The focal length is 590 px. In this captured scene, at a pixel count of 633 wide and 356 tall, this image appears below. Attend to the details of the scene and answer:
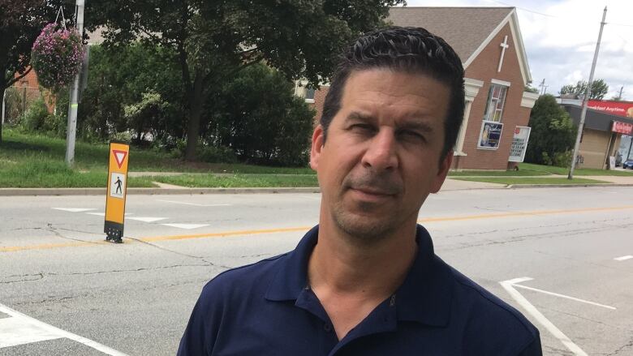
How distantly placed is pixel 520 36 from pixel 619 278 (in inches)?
1093

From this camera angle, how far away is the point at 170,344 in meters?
4.88

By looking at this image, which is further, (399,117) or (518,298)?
(518,298)

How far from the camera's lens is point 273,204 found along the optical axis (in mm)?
14453

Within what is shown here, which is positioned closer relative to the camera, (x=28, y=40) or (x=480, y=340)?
(x=480, y=340)

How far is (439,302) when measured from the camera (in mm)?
1491

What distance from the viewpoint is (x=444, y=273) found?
1.58 metres

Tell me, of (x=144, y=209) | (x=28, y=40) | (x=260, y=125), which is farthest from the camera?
(x=260, y=125)

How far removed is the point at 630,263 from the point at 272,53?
13.1m

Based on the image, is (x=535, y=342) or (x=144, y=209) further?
(x=144, y=209)

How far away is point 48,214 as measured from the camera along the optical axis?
10.3 m

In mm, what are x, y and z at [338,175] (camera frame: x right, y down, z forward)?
(57, -6, 1548)

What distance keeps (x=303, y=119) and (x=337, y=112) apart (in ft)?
82.1

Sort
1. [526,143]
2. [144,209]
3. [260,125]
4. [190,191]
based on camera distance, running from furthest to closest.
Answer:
[526,143] → [260,125] → [190,191] → [144,209]

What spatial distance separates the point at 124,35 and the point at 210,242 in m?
13.7

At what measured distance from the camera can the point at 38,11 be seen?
18828 mm

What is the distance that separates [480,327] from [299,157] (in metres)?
24.9

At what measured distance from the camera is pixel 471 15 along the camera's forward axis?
34.9 metres

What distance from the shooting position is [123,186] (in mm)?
8477

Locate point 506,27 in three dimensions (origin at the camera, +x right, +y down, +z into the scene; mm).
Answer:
(10905, -8603, 33656)

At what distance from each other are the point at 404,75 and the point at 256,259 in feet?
22.4

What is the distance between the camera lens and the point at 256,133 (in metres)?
26.2

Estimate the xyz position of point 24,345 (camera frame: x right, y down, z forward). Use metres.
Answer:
(-2.26, 1.29, 4.54)
